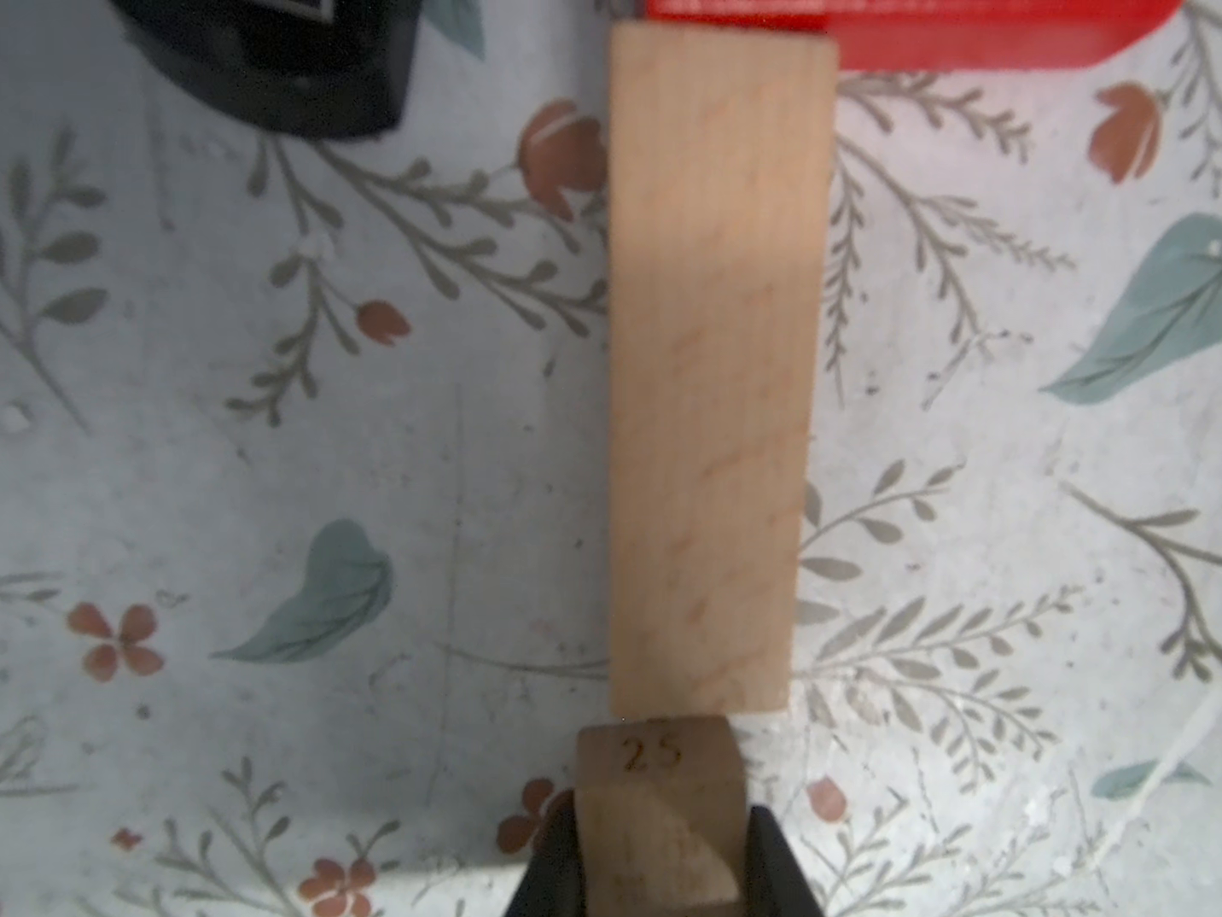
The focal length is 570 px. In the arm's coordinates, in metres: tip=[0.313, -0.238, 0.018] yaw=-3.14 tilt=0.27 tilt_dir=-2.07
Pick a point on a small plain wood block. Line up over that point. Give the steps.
Small plain wood block: pixel (656, 824)
Spot straight below the gripper: (662, 835)
Error right in the picture ≈ -0.003 m
Error up in the picture ≈ 0.016 m
Picture right, in the arm's axes = (cos(yaw), sin(yaw)) = (cos(-3.14), sin(-3.14)) = (-1.000, -0.002)
Picture up, in the arm's axes = (-sin(yaw), cos(yaw)) = (0.002, -1.000)
Move = error right × picture right + error up × picture up = -0.003 × (-1.000, -0.002) + 0.016 × (0.002, -1.000) = (0.003, -0.016) m
New position = tip + move = (0.313, -0.238) + (0.003, -0.016) = (0.316, -0.254) m
Length of the move = √(0.003² + (-0.016)²) = 0.016 m
Already lined up (within 0.02 m)? 0.016 < 0.02, so yes
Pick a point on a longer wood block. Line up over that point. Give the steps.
Longer wood block: pixel (708, 381)
Spot straight below the gripper: (662, 835)
Error right in the picture ≈ 0.004 m
Error up in the picture ≈ 0.070 m
Picture right, in the arm's axes = (cos(yaw), sin(yaw)) = (cos(-3.14), sin(-3.14)) = (-1.000, -0.002)
Picture up, in the arm's axes = (-sin(yaw), cos(yaw)) = (0.002, -1.000)
Move = error right × picture right + error up × picture up = 0.004 × (-1.000, -0.002) + 0.070 × (0.002, -1.000) = (-0.004, -0.070) m
New position = tip + move = (0.313, -0.238) + (-0.004, -0.070) = (0.309, -0.308) m
Length of the move = √((-0.004)² + (-0.070)²) = 0.070 m
Already lined up (within 0.02 m)? 0.070 ≥ 0.02, so no
